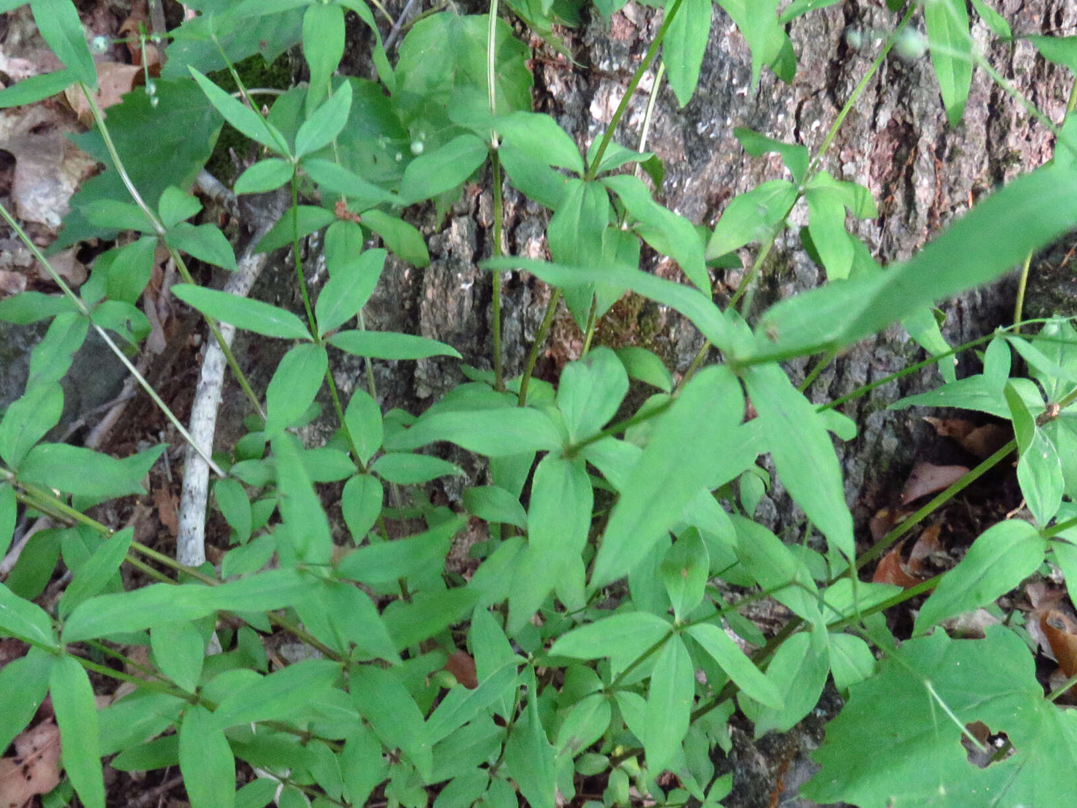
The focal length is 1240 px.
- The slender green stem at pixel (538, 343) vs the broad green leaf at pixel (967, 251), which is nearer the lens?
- the broad green leaf
